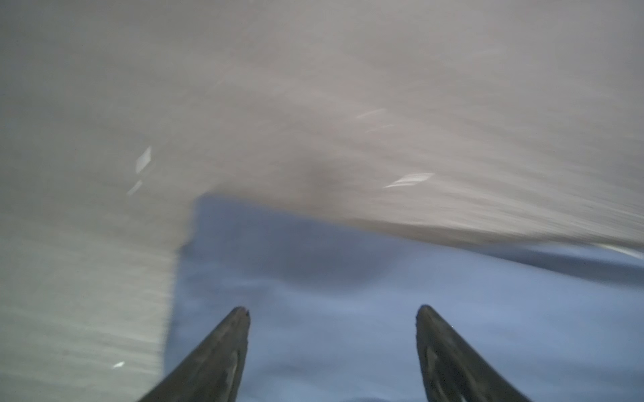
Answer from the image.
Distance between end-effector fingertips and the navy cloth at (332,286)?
About 59 millimeters
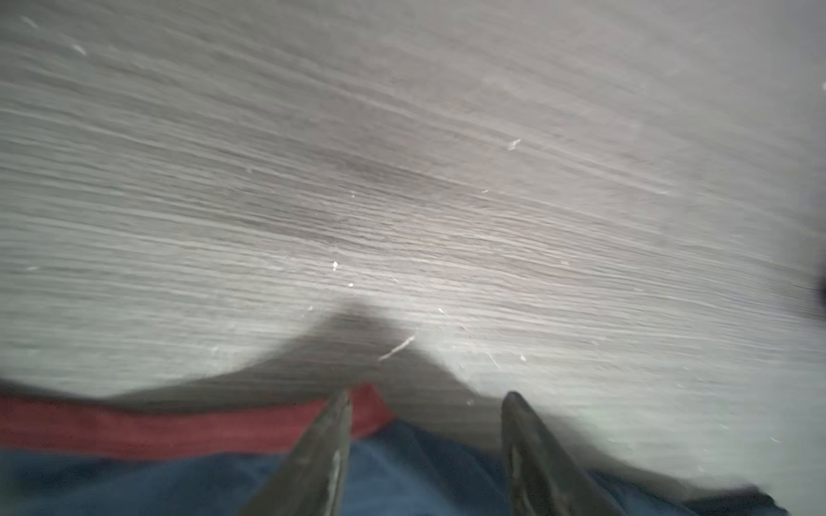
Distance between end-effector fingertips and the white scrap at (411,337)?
About 69 millimeters
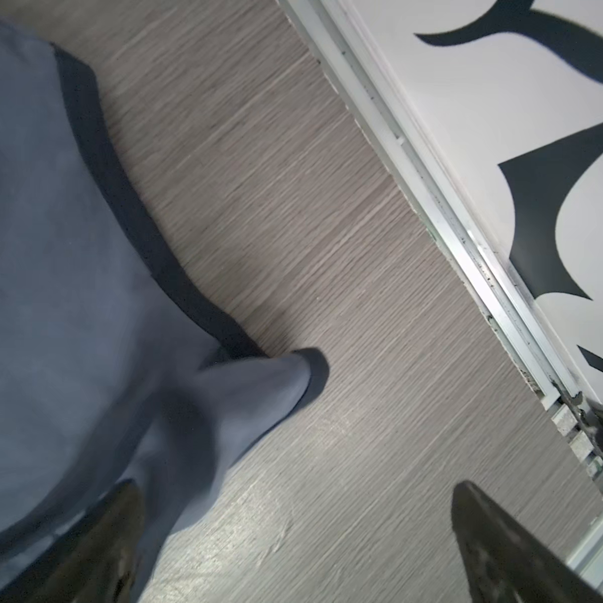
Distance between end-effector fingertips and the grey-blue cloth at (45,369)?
About 158 millimeters
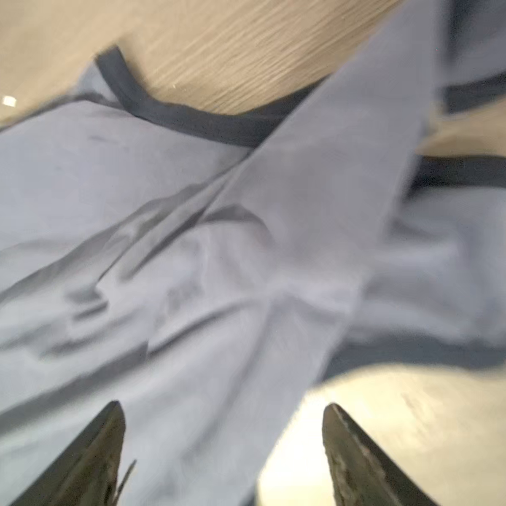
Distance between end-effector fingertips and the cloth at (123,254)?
About 138 millimeters
